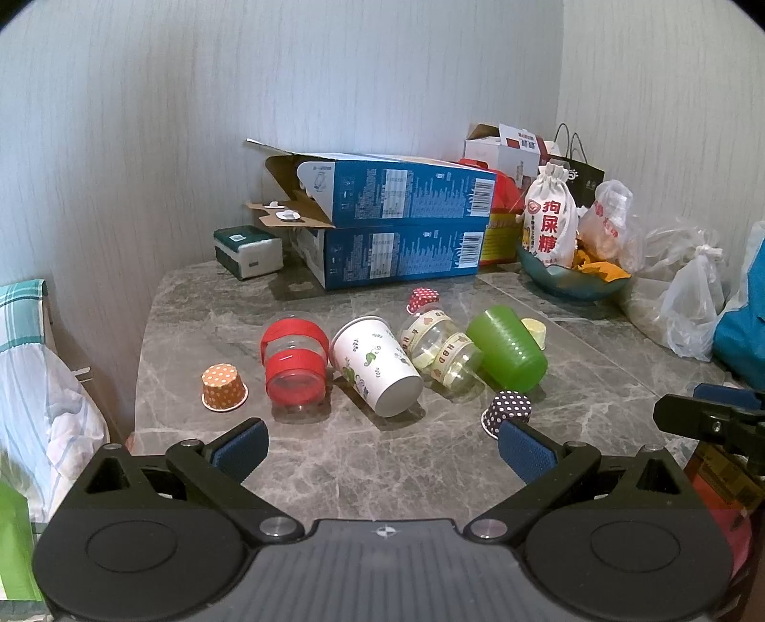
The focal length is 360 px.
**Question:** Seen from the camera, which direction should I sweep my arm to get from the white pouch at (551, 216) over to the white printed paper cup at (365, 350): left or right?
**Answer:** left

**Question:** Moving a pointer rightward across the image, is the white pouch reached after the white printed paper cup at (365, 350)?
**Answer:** yes

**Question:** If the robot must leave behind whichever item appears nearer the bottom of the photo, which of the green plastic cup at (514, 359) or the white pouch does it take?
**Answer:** the white pouch

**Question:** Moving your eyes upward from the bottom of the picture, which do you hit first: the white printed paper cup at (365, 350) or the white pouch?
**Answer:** the white printed paper cup

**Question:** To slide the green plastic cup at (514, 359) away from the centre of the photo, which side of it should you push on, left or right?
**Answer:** left

